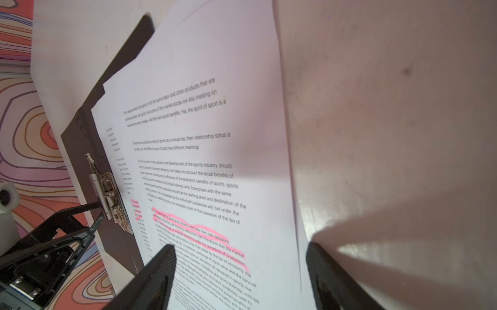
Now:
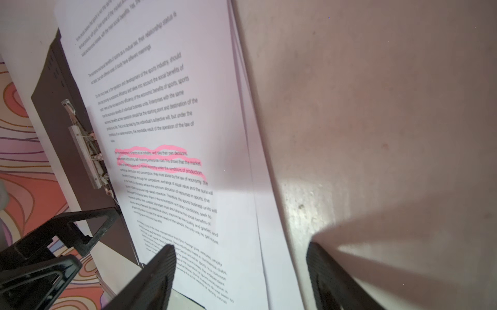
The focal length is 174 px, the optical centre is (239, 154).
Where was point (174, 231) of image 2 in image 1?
hidden
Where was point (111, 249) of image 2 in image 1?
[122, 266]
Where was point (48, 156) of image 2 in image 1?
[73, 182]
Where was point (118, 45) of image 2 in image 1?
[126, 121]
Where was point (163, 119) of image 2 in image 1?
[156, 176]
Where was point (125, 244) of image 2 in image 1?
[134, 264]
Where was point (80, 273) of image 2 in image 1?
[96, 287]
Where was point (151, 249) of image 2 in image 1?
hidden
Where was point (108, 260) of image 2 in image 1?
[120, 278]
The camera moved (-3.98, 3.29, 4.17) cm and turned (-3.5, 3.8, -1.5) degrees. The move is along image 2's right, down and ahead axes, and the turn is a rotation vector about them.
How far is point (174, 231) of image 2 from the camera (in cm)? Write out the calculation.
In image 1: hidden, so can't triangulate
Estimated depth ≈ 17.9 cm
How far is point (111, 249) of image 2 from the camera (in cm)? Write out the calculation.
In image 1: (122, 266)
Lens distortion: small, but non-square pixels can throw off triangulation
Estimated depth ≈ 35.9 cm
